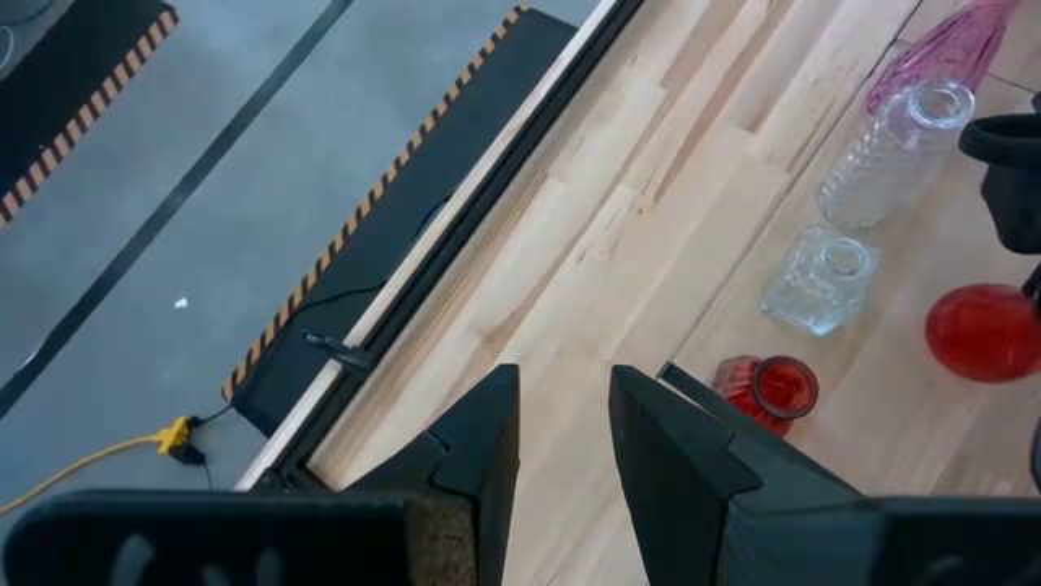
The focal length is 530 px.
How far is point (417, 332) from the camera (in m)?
0.519
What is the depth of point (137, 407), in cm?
152.4
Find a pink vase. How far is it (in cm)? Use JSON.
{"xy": [952, 54], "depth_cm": 38.2}
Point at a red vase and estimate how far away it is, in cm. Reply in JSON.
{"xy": [981, 323], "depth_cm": 34.1}
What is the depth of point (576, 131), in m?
0.557
